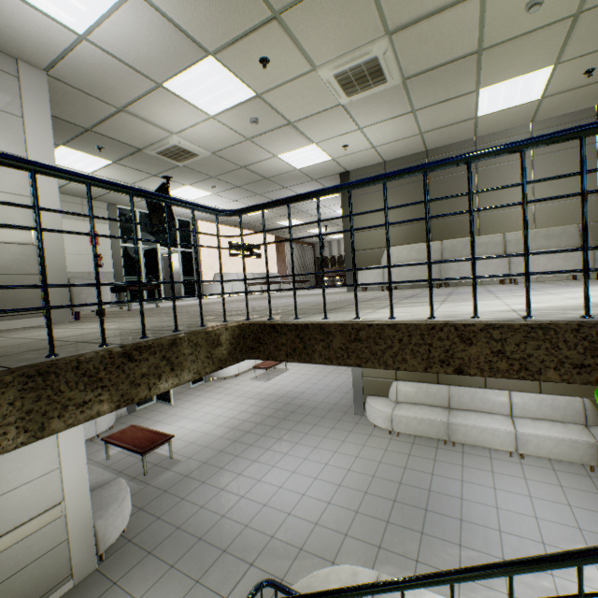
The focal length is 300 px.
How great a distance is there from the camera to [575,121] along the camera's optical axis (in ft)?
19.2

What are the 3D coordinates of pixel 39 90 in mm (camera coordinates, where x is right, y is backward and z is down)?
(-3354, -3867, -2701)

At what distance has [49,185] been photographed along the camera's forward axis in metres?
3.92

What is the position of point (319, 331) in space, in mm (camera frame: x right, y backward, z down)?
(142, -2119, 228)

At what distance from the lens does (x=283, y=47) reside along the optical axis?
3779mm

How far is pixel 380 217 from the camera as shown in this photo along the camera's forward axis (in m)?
7.82

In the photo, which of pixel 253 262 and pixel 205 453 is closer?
pixel 205 453

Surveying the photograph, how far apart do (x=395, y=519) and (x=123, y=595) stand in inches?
153

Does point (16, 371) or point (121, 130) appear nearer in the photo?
point (16, 371)

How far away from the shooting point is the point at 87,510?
4.15 meters

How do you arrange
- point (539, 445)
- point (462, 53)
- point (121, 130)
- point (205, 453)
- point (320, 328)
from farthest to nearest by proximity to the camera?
1. point (205, 453)
2. point (539, 445)
3. point (121, 130)
4. point (462, 53)
5. point (320, 328)

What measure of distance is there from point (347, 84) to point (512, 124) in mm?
4092

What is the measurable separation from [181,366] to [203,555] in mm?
4119

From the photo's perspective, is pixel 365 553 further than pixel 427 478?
No

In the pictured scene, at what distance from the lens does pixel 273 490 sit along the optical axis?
220 inches

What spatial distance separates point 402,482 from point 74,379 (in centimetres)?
595

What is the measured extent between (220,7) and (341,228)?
1386 centimetres

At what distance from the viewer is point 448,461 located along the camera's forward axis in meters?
6.10

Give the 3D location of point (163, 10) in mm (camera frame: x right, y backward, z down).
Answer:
(-1448, -3184, -3069)

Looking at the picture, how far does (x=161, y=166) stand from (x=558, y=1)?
720 centimetres

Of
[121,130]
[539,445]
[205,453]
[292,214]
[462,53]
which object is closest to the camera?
[462,53]

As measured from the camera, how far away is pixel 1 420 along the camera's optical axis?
1156 millimetres

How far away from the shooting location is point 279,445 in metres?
7.17
